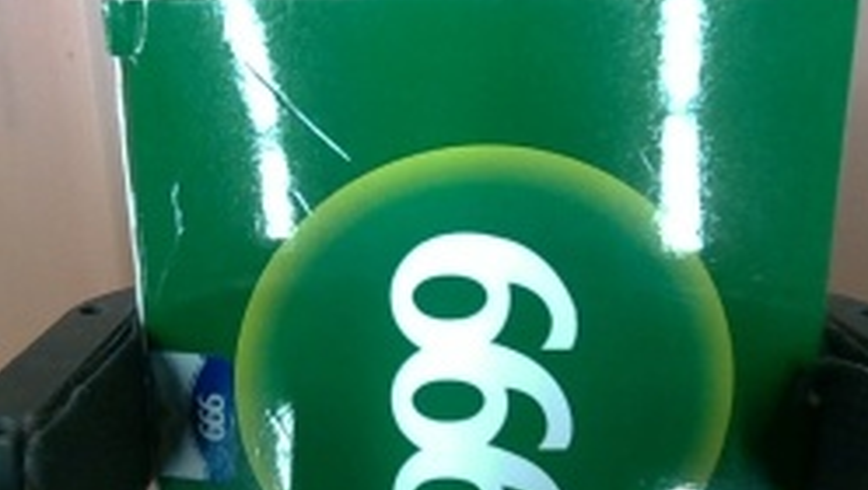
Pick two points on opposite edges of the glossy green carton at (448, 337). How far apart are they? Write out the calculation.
True size ≈ 7.2 cm
Edge pixels: (152, 337), (817, 337)
Apparent size = 817 − 152 = 665 px
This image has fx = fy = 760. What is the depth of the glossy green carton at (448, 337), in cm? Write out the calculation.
Depth = focal length × true size ÷ apparent size = 760 × 7.2 ÷ 665 = 8.2 cm
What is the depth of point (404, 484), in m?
0.085
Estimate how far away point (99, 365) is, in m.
0.077
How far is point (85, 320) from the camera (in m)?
0.086
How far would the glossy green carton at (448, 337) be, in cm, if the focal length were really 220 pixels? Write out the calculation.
Depth = focal length × true size ÷ apparent size = 220 × 7.2 ÷ 665 = 2.4 cm
